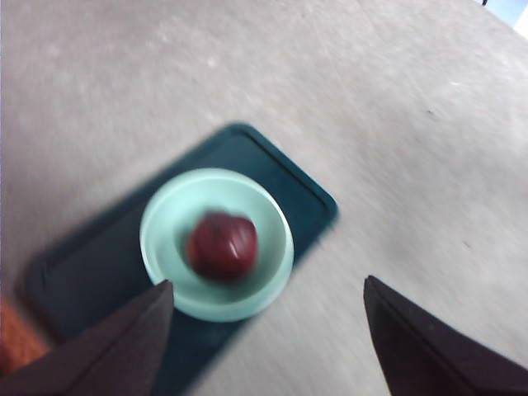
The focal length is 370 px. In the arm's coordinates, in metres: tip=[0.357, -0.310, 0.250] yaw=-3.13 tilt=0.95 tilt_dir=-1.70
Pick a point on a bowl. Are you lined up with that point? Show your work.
Bowl: at (199, 191)
Going straight down, the gripper lands at: (221, 383)
Error right in the picture ≈ -0.033 m
Error up in the picture ≈ 0.147 m
Picture right, in the arm's axes = (cos(yaw), sin(yaw)) = (cos(-3.13), sin(-3.13)) = (-1.000, -0.012)
Picture up, in the arm's axes = (-sin(yaw), cos(yaw)) = (0.012, -1.000)
Move = error right × picture right + error up × picture up = -0.033 × (-1.000, -0.012) + 0.147 × (0.012, -1.000) = (0.035, -0.147) m
Goal = tip + move = (0.357, -0.310) + (0.035, -0.147) = (0.392, -0.457) m
Distance to move = √(0.035² + (-0.147)²) = 0.151 m
Lined up (within 0.02 m)? 0.151 ≥ 0.02, so no
